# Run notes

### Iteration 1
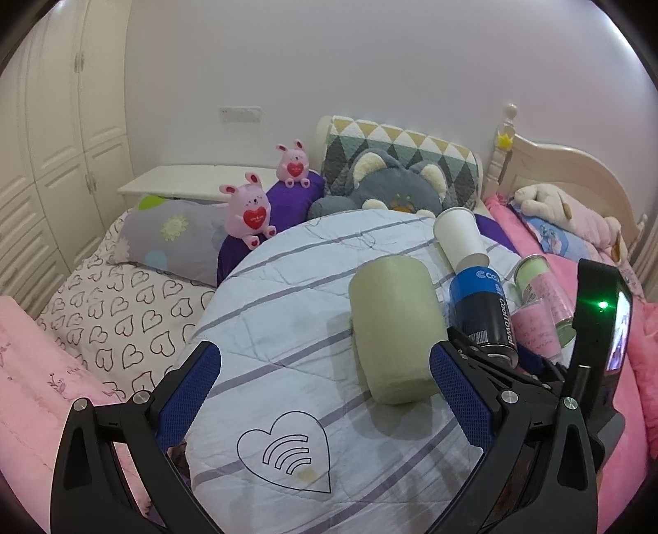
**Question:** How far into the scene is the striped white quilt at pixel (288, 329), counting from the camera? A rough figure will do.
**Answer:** 0.22 m

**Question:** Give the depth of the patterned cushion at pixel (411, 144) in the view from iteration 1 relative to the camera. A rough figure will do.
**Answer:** 0.90 m

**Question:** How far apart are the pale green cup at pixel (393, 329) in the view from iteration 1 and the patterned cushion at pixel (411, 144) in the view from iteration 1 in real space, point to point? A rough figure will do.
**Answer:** 0.97 m


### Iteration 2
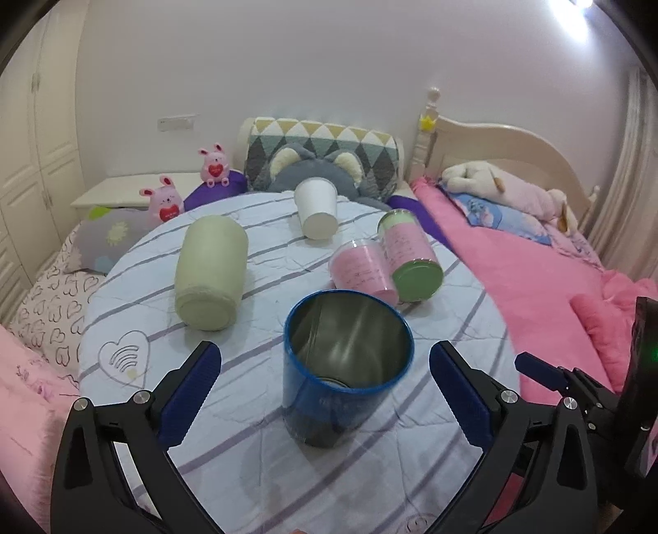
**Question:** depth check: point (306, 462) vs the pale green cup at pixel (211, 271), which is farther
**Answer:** The pale green cup at pixel (211, 271)

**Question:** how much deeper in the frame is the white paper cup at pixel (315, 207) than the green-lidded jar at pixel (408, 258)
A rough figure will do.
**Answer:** 0.09 m

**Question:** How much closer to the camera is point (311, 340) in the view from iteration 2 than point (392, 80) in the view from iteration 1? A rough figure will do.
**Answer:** 0.68 m

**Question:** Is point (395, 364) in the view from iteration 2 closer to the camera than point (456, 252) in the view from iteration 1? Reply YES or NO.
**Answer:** YES

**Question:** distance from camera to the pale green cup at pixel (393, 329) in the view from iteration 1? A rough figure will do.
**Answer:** 0.16 m

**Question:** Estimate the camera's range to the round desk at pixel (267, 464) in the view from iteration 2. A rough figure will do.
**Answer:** 0.14 m

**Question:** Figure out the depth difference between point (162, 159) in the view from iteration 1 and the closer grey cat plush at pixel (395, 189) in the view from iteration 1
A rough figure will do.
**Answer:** 0.46 m

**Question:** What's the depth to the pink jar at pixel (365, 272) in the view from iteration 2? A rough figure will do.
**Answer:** 0.25 m

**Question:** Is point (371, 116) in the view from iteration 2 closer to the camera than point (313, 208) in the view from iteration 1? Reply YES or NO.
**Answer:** NO

